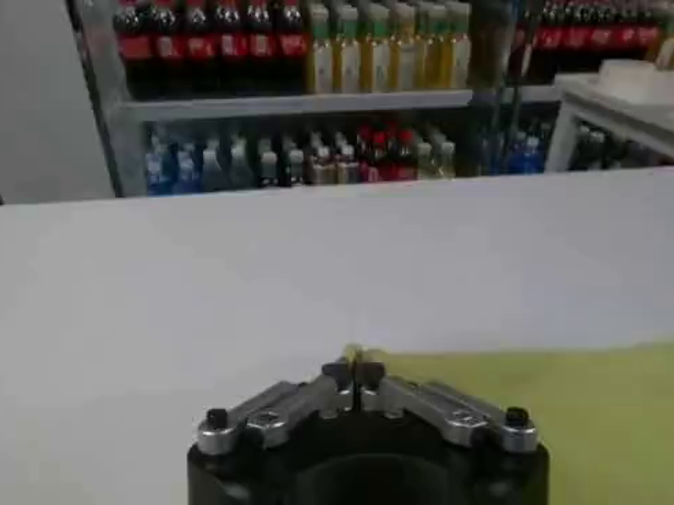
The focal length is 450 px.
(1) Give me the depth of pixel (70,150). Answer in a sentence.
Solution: From the lens, pixel (70,150) is about 1643 millimetres away.
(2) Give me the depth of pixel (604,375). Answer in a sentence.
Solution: From the lens, pixel (604,375) is about 267 millimetres away.
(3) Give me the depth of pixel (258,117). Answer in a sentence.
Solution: From the lens, pixel (258,117) is about 1324 millimetres away.
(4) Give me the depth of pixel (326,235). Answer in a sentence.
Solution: From the lens, pixel (326,235) is about 409 millimetres away.
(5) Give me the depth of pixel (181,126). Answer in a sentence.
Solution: From the lens, pixel (181,126) is about 1331 millimetres away.
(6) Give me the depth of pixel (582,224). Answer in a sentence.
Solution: From the lens, pixel (582,224) is about 434 millimetres away.
